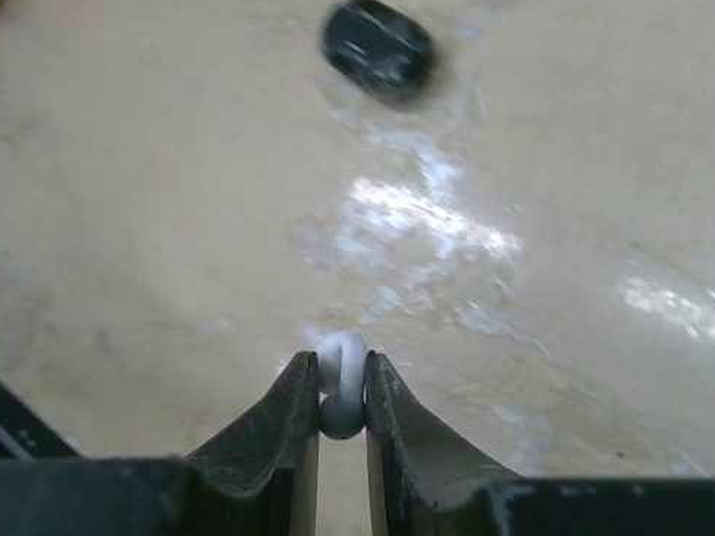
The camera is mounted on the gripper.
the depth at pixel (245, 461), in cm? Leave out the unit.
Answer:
7.7
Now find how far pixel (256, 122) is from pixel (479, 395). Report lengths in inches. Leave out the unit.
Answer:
7.9
